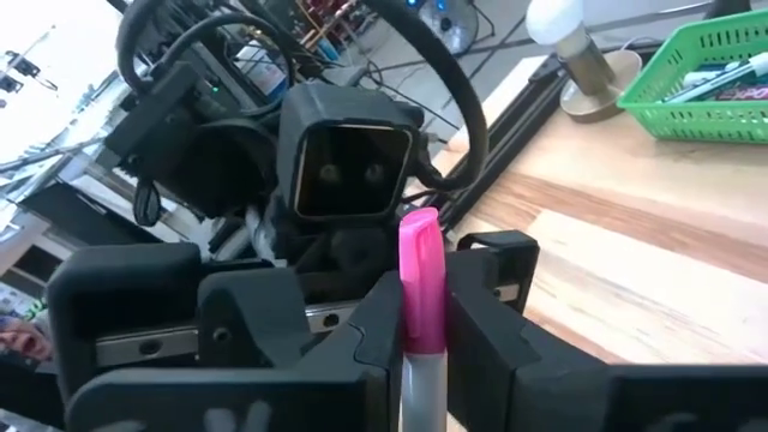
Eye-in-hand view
Operator: Operator check: the green bin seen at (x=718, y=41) left or right of TCP?
Robot: The side of the gripper that the green bin is on is the right.
Operator: Estimate the distance from the fingertips to the pink marker.
Robot: The gap between the jaw tips and the pink marker is about 0.019 m.
Operator: if the hand moves 0.7 m straight ahead, does it still fall short of the green bin
(yes/no)
Robot: no
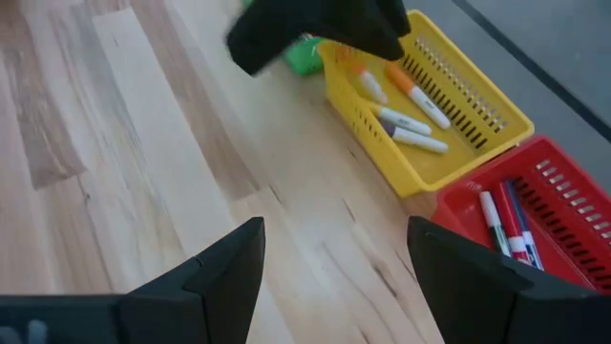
Operator: Operator check: the orange marker seen at (x=395, y=73) left or right of TCP?
Robot: The side of the gripper that the orange marker seen at (x=395, y=73) is on is the right.
Operator: if the hand moves 0.1 m straight ahead, does it still fall short of the orange marker seen at (x=395, y=73)
(yes/no)
Robot: yes
